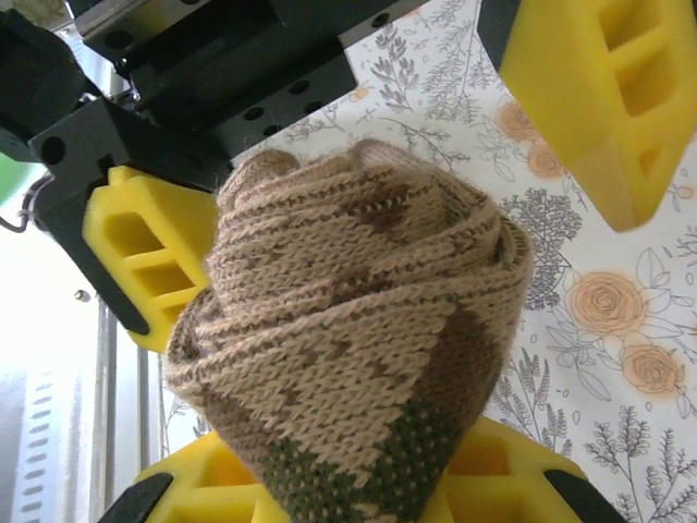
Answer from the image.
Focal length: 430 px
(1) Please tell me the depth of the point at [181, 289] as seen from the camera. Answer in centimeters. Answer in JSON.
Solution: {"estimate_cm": 10.3}
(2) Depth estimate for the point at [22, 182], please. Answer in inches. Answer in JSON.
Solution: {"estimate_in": 18.2}
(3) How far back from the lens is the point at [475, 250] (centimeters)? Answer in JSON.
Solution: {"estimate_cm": 5.4}
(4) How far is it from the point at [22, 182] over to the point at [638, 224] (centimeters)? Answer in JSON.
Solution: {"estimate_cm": 56.9}
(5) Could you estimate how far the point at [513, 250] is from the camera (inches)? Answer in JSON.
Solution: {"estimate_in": 2.3}
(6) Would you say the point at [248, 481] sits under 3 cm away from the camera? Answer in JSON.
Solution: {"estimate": false}
